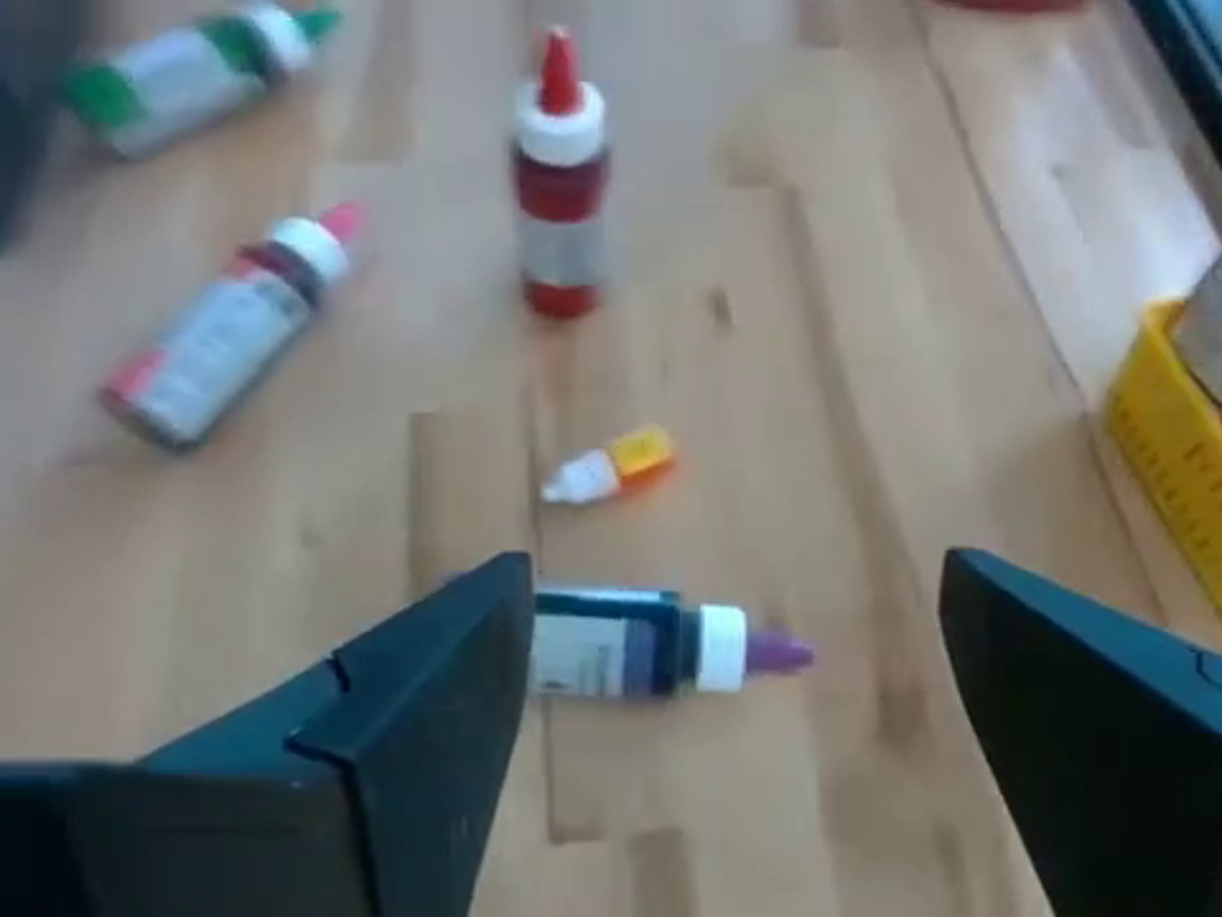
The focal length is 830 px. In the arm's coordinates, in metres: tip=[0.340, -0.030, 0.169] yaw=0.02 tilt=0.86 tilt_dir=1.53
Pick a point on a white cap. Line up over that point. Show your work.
White cap: at (724, 625)
Going straight down, the gripper lands at: (673, 773)
Error right in the picture ≈ 0.014 m
Error up in the picture ≈ 0.040 m
Picture right, in the arm's axes = (cos(yaw), sin(yaw)) = (cos(0.02), sin(0.02)) = (1.000, 0.020)
Picture up, in the arm's axes = (-sin(yaw), cos(yaw)) = (-0.020, 1.000)
Move = error right * picture right + error up * picture up = 0.014 * (1.000, 0.020) + 0.040 * (-0.020, 1.000) = (0.013, 0.040) m
New position = tip + move = (0.340, -0.030) + (0.013, 0.040) = (0.353, 0.010) m
Distance to move = sqrt(0.013^2 + 0.040^2) = 0.042 m
Lined up already (within 0.02 m)? 0.042 >= 0.02, so no
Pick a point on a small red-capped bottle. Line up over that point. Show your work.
Small red-capped bottle: at (561, 141)
Going straight down, the gripper lands at: (673, 773)
Error right in the picture ≈ -0.043 m
Error up in the picture ≈ 0.175 m
Picture right, in the arm's axes = (cos(yaw), sin(yaw)) = (cos(0.02), sin(0.02)) = (1.000, 0.020)
Picture up, in the arm's axes = (-sin(yaw), cos(yaw)) = (-0.020, 1.000)
Move = error right * picture right + error up * picture up = -0.043 * (1.000, 0.020) + 0.175 * (-0.020, 1.000) = (-0.046, 0.174) m
New position = tip + move = (0.340, -0.030) + (-0.046, 0.174) = (0.294, 0.144) m
Distance to move = sqrt((-0.046)^2 + 0.174^2) = 0.180 m
Lined up already (within 0.02 m)? 0.180 >= 0.02, so no
